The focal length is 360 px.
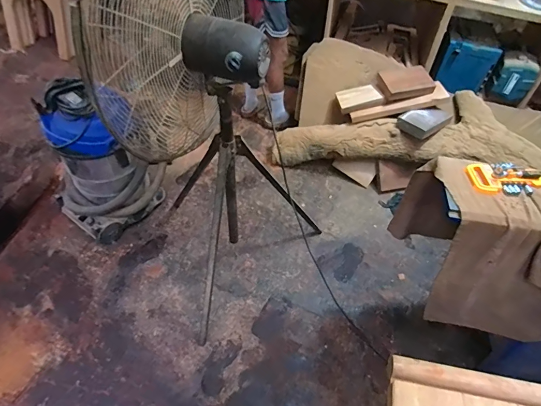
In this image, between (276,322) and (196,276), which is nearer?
(276,322)

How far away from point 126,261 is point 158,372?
0.59 meters

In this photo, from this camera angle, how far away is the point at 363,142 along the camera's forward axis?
213.8cm

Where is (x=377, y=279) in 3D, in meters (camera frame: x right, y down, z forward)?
(0.553, 0.396, 1.800)

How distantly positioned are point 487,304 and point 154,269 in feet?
4.80

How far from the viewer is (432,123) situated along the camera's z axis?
2.05m

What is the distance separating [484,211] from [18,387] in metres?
1.77

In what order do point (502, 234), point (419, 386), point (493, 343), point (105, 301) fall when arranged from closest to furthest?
point (419, 386)
point (502, 234)
point (493, 343)
point (105, 301)

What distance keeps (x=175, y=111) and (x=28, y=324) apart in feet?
3.85

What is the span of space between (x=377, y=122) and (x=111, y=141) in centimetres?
143.2

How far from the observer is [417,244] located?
1.97 metres

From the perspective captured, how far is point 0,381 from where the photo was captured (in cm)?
145.8

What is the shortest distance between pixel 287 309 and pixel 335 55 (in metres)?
1.56

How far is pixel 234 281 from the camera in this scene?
69.16 inches

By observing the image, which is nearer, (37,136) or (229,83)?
(229,83)

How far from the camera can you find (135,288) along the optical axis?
1738 mm

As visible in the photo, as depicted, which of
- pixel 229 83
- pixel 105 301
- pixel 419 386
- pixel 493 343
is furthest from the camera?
pixel 105 301

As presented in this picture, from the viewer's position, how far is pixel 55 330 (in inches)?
62.87

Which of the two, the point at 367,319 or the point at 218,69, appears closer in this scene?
the point at 218,69

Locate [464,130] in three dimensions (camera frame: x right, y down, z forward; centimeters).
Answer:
(117.8, -43.6, 213.7)

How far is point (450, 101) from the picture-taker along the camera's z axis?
7.014ft

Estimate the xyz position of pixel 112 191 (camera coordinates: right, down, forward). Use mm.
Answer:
(-730, -48, 1791)

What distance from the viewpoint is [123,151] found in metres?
1.65
